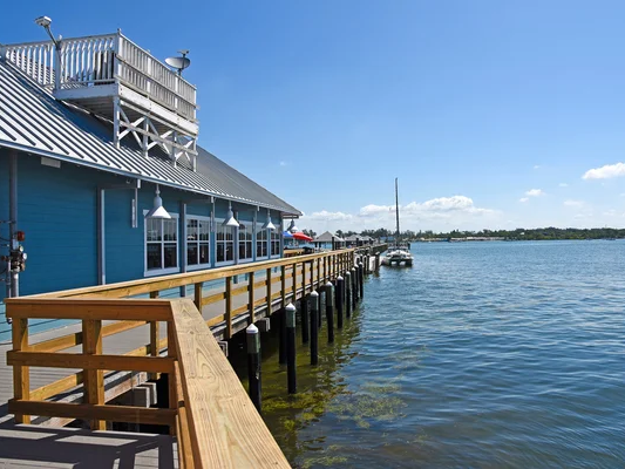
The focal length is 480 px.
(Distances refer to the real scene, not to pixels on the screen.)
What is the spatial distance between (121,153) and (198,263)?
4506mm

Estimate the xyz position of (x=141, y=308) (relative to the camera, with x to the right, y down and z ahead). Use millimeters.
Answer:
(-1475, 643, 4227)

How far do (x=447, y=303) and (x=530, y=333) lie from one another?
7.65 metres

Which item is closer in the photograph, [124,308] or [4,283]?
[124,308]

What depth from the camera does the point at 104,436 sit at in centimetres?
419

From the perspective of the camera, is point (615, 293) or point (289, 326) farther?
point (615, 293)

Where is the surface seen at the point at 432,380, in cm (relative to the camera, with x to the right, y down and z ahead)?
(256, 312, 1027)

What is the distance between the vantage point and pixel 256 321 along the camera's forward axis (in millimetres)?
10220

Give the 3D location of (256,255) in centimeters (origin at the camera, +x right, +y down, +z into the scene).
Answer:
(-224, 82, 1941)

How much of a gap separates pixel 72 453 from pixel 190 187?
28.3ft

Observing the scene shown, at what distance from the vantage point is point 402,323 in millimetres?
17548

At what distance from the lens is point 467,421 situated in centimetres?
798

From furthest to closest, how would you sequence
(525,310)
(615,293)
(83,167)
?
(615,293) → (525,310) → (83,167)

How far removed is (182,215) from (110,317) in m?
9.08

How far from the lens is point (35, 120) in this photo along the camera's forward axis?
8589mm

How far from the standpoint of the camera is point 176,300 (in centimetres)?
418

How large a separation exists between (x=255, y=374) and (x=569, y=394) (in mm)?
6161

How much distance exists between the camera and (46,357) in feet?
14.9

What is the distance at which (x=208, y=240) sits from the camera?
1493cm

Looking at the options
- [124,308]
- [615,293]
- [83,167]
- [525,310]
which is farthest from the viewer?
[615,293]

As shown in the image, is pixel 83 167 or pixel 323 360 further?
pixel 323 360

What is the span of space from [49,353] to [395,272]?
41.6 metres

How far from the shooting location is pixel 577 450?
6.97 meters
